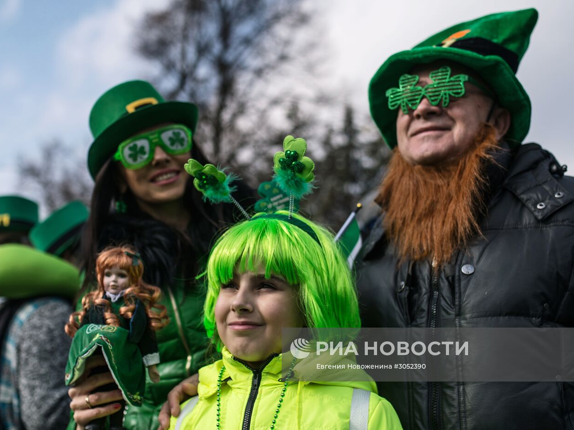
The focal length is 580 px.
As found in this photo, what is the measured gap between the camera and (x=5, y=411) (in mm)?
3504

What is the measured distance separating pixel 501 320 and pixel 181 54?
14.6 meters

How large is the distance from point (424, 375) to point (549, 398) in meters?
0.47

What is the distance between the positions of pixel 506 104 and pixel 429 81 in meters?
0.41

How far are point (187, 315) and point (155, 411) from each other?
0.44 meters

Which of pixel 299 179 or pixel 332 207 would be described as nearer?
pixel 299 179

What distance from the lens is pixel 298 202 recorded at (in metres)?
2.47

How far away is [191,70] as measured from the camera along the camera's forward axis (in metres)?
15.4

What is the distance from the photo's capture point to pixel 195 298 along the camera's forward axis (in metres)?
2.77

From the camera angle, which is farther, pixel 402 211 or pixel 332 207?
pixel 332 207

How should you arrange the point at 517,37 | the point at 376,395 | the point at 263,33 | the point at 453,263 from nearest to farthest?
the point at 376,395, the point at 453,263, the point at 517,37, the point at 263,33

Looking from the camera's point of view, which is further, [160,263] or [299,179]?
[160,263]

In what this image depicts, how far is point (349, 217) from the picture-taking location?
2.81 m

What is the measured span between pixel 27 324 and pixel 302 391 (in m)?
2.06

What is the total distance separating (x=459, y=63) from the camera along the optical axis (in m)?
2.73

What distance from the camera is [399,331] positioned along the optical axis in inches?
97.1

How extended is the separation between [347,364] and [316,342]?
0.14 meters

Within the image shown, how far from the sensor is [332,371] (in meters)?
2.11

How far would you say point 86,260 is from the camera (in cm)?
285

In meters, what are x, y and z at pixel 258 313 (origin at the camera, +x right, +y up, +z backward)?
(-0.10, -0.35, -2.08)

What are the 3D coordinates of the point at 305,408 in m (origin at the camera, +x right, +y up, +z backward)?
(0.06, -0.68, -2.04)

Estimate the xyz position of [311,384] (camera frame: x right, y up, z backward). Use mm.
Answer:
(88, -610, -2099)

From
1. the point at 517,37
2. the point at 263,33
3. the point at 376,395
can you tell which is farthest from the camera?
the point at 263,33
